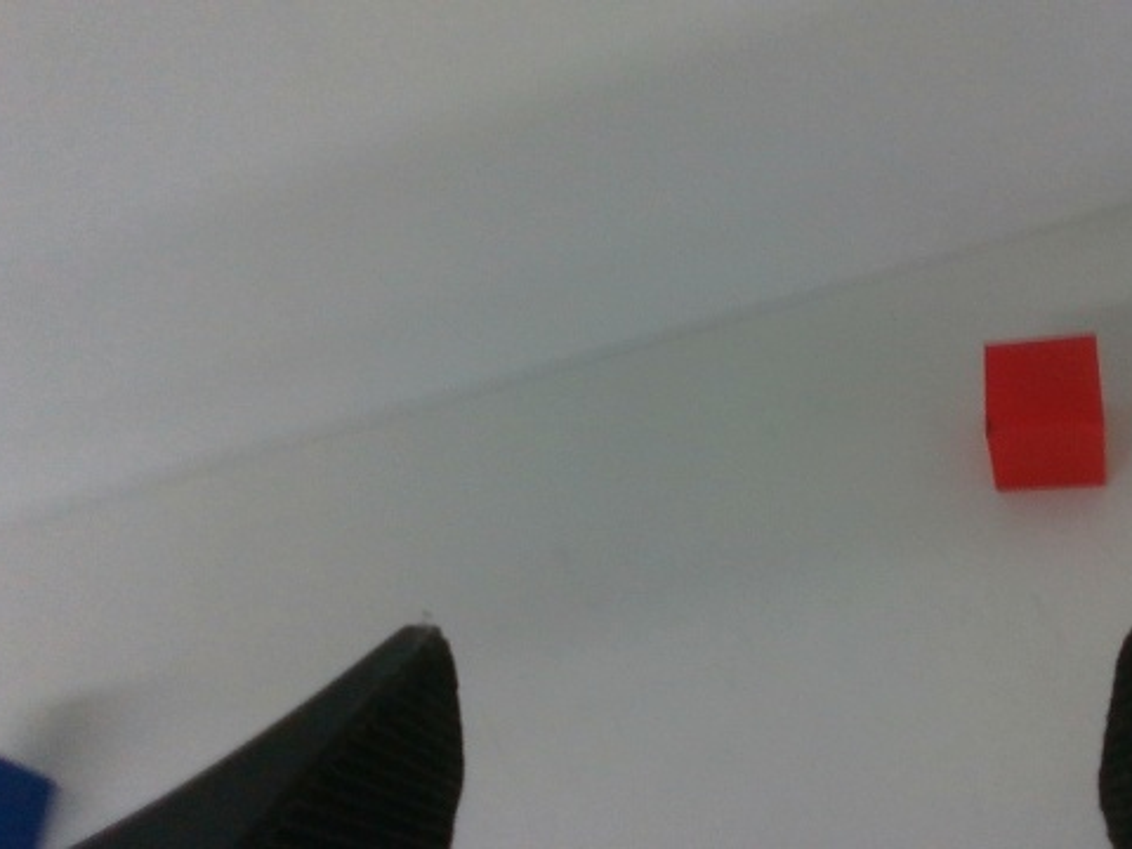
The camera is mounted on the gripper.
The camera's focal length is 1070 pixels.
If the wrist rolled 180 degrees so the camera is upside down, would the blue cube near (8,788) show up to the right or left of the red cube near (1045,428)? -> right
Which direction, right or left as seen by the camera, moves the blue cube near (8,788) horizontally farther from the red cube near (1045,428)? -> left
